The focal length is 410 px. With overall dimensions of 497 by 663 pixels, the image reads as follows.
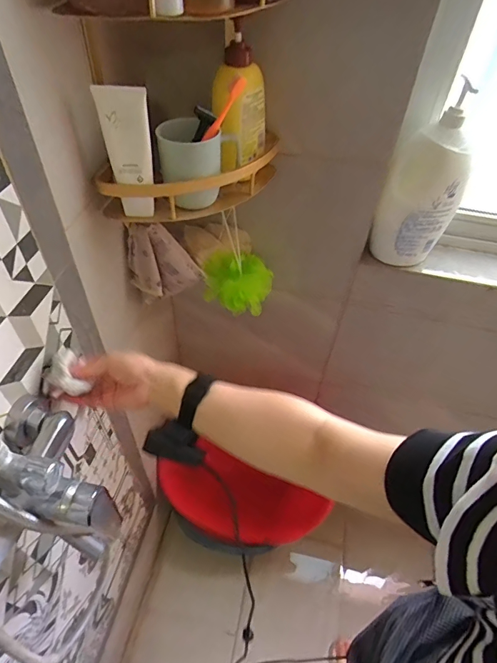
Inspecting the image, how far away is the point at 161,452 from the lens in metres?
0.473

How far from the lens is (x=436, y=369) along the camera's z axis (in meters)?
1.029

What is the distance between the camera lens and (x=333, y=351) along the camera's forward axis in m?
1.062

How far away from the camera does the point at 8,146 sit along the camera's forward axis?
0.397 m

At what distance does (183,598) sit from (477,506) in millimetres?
1233

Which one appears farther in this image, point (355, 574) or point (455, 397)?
point (355, 574)

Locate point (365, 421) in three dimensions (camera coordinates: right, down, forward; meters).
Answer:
(0.346, 0.266, 1.228)

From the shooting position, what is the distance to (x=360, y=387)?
1151 millimetres

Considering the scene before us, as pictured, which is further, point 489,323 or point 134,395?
point 489,323

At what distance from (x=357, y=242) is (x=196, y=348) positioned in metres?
0.524

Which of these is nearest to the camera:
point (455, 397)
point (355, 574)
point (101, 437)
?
point (101, 437)

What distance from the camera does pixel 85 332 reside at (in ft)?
1.989

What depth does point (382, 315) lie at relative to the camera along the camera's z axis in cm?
91.3

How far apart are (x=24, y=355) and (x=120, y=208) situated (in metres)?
0.231

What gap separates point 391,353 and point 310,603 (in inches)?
33.38

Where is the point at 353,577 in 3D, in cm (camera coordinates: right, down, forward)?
(35.3, 82.4, 138.6)

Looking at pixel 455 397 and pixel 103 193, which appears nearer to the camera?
pixel 103 193

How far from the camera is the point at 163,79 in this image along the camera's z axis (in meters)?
0.629

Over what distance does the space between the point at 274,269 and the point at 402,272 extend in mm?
250

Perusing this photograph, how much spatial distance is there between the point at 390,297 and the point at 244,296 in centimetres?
31.5

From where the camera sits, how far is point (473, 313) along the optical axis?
2.790 feet

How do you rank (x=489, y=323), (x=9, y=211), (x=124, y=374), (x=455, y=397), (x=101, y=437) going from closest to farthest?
(x=9, y=211) → (x=124, y=374) → (x=101, y=437) → (x=489, y=323) → (x=455, y=397)

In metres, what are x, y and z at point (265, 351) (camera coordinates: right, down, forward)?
(0.045, 0.052, 1.104)
